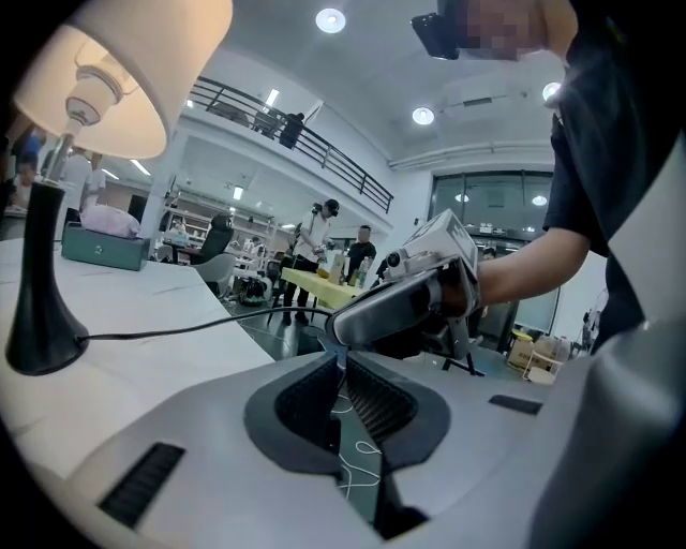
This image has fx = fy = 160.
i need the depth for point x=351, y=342 0.11 m
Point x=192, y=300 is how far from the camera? 0.24 m
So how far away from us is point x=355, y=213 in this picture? 3.86 m
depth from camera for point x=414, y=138 3.84 m
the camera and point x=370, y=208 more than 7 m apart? no
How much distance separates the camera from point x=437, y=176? 4.05 m
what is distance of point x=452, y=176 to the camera 3.73 m
